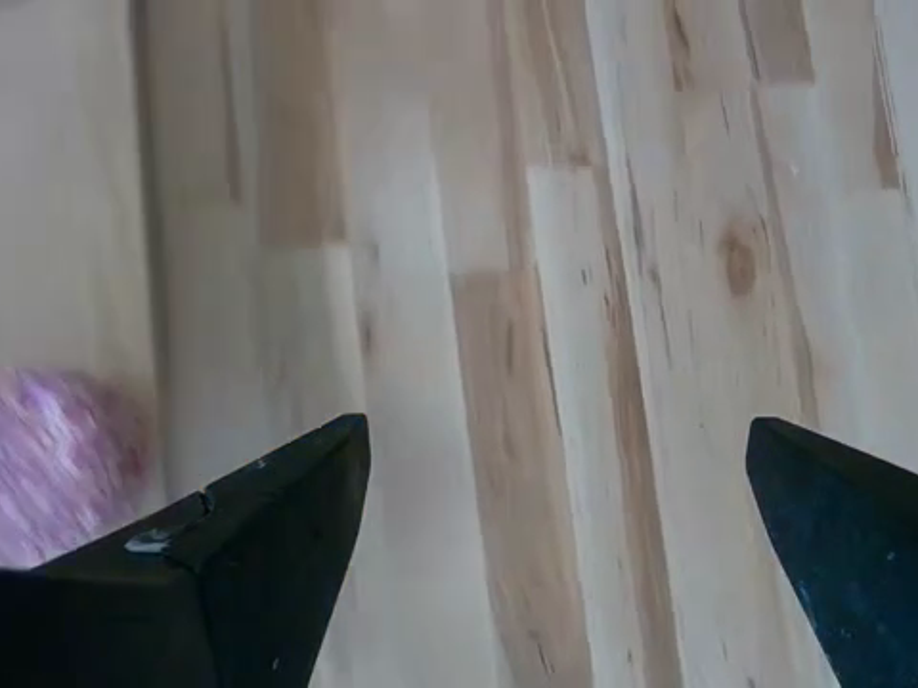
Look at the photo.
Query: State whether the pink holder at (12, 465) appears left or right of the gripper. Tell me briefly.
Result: From what I can see, left.
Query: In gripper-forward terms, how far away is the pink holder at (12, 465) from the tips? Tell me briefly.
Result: Still 54 mm.
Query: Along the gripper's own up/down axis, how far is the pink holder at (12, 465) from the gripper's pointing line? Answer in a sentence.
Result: Nudge it 35 mm down.
